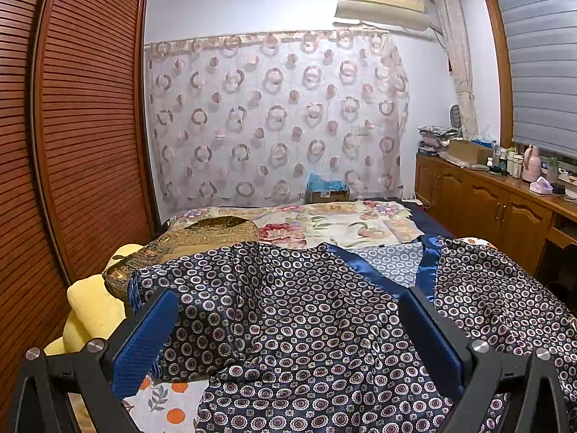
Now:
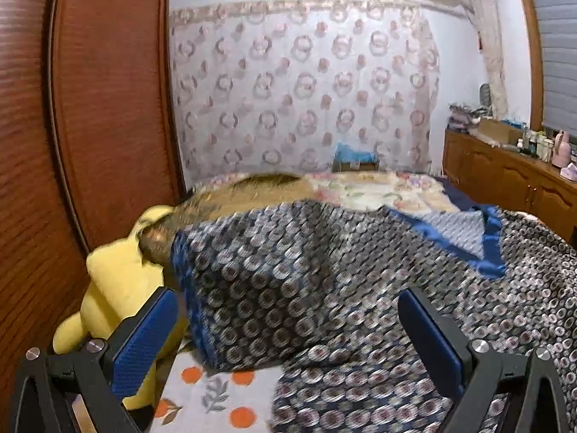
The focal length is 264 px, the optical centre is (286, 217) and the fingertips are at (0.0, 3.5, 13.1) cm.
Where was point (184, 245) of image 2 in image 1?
[136, 283]
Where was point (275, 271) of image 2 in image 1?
[205, 305]
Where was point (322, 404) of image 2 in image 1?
[233, 410]
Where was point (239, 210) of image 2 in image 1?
[186, 254]
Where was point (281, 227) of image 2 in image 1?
[217, 268]
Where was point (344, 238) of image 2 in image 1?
[278, 275]
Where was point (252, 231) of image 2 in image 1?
[193, 272]
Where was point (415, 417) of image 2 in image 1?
[306, 428]
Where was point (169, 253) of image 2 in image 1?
[126, 289]
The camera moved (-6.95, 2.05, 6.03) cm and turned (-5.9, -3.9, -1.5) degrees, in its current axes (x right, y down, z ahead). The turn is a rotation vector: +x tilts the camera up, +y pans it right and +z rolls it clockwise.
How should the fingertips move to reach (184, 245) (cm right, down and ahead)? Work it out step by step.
Same point in image 1: (136, 283)
Lens distortion: too large to triangulate
Depth ≈ 23.6 cm
Right of the camera ≈ -9.7 cm
Down from the camera ≈ 2.6 cm
Offset = (right, down, depth) − fingertips = (-9.7, 2.6, 23.6) − (0.0, 3.5, 13.1) = (-9.7, -0.9, 10.5) cm
If I closed now, would that point be between the fingertips? no
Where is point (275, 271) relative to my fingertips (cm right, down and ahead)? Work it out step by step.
Same point in image 1: (205, 305)
Lens distortion: too large to triangulate
Depth ≈ 23.8 cm
Right of the camera = (x − centre x) × depth / focal length = (275 − 286) × 23.8 / 264 = -1.0 cm
Down from the camera = (y − centre y) × depth / focal length = (271 − 217) × 23.8 / 264 = 4.9 cm
Offset = (right, down, depth) − fingertips = (-1.0, 4.9, 23.8) − (0.0, 3.5, 13.1) = (-1.0, 1.4, 10.7) cm
If I closed now, would that point be between the fingertips? no
